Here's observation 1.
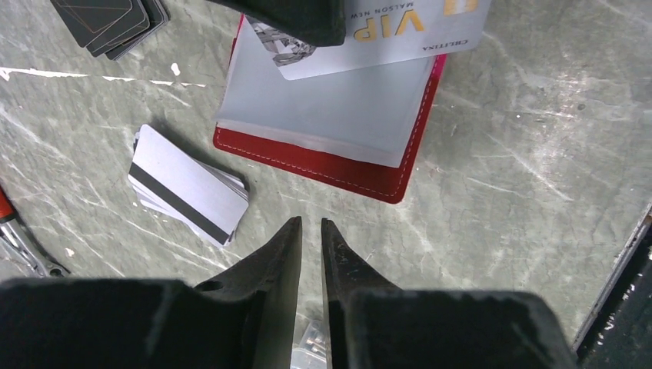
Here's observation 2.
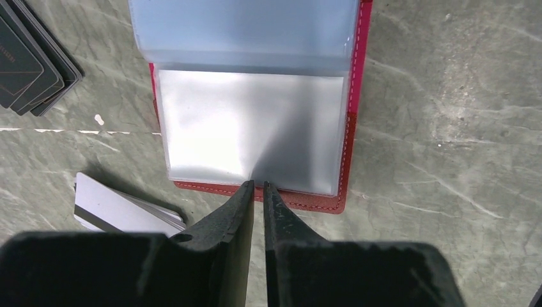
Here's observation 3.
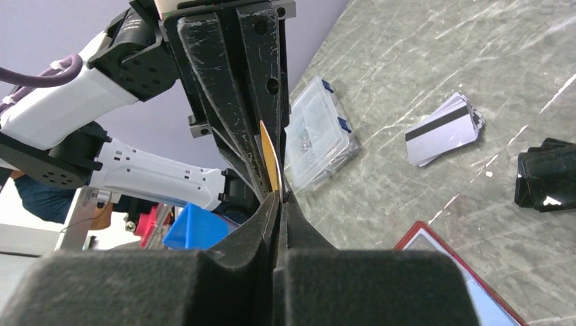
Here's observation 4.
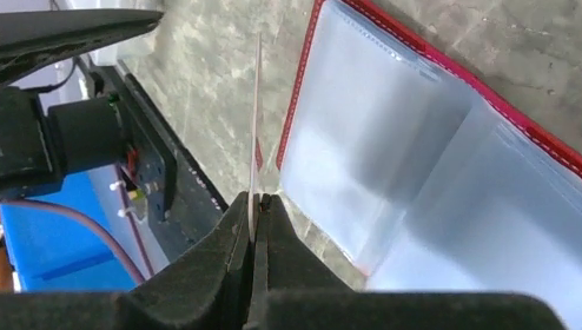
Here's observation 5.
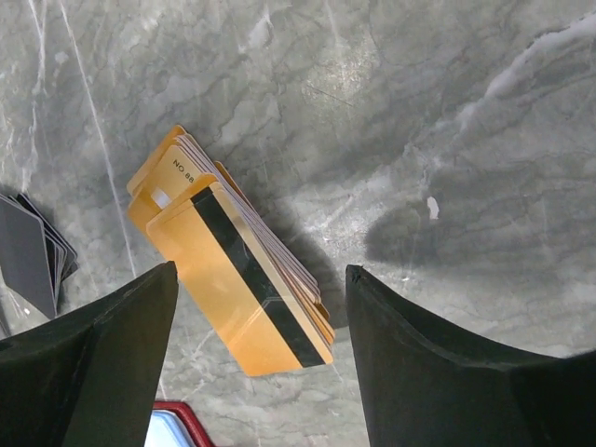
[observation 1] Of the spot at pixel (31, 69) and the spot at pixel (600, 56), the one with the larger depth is the spot at pixel (31, 69).
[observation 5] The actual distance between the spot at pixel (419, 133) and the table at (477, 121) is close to 17 millimeters.
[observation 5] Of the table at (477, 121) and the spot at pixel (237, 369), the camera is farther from the spot at pixel (237, 369).
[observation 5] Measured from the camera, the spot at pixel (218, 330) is 193 millimeters away.
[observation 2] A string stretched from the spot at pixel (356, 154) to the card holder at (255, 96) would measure 58 millimeters.
